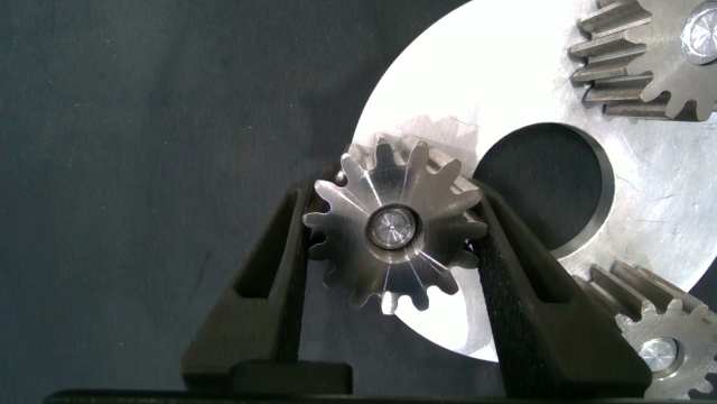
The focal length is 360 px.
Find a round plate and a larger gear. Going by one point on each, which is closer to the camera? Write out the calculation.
Round plate: pixel (661, 191), depth ~ 12.3 cm
Larger gear: pixel (392, 233), depth ~ 10.1 cm
Comparison: 10.1 < 12.3
Closer: larger gear
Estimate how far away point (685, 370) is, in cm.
11.0
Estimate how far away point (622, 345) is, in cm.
6.8
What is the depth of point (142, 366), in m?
0.153
